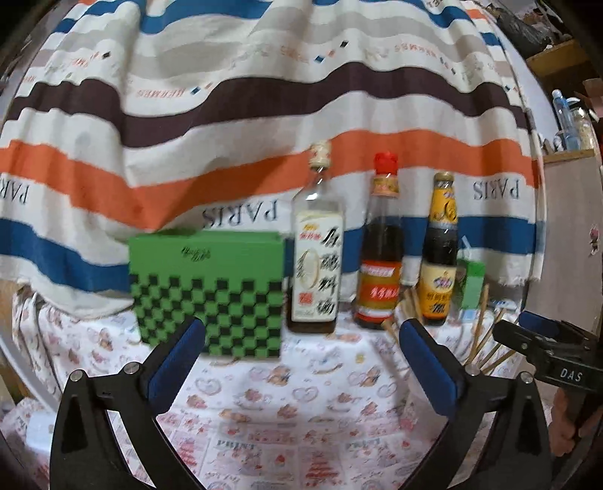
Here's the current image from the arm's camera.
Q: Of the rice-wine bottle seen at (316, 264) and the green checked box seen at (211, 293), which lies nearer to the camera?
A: The green checked box is closer.
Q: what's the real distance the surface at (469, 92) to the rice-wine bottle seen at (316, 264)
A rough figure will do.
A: Close to 0.49 m.
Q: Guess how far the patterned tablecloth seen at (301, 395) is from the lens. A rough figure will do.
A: Maybe 0.28 m.
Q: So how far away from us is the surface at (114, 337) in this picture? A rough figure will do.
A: Estimated at 0.23 m.
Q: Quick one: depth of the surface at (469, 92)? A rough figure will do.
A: I'd estimate 0.30 m.
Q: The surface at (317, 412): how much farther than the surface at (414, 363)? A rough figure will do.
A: Looks like 0.20 m.
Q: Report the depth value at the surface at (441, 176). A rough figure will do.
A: Approximately 0.30 m.
